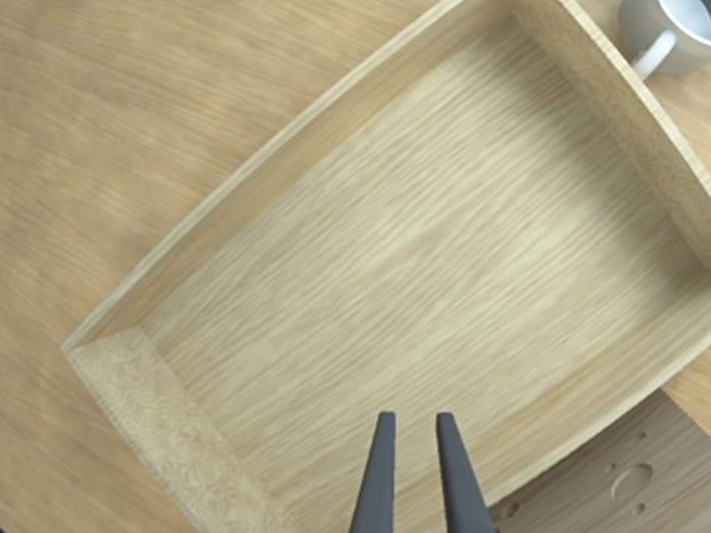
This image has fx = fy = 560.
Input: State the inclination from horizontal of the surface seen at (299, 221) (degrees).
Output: 0
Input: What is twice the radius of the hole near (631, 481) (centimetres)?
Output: 2.9
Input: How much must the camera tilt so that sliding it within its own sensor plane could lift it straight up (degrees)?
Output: 77
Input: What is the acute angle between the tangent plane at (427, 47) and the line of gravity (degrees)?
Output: 0
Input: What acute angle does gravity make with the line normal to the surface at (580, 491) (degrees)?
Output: 90
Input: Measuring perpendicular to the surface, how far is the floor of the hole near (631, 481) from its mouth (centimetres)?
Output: 0.3
